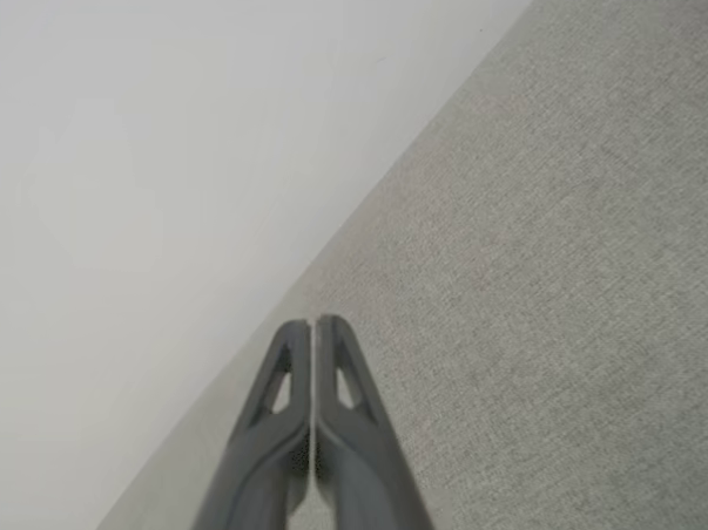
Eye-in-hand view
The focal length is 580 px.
Compute the norm of the vector from pixel (96, 115) to pixel (413, 379). Give it in cm. Leave out the unit.
36.7

Depth-wise, pixel (96, 115) or pixel (317, 306): which comes first?
pixel (317, 306)

How far from the camera would you say pixel (458, 448) is in cm? Leave out the unit.
23.2

Need the farther of pixel (686, 401) and pixel (413, 379) from the camera.
pixel (413, 379)

From where the camera sits, does pixel (265, 88) lie nearer than pixel (454, 318)? Write 1 for yes and 0 for no.
0

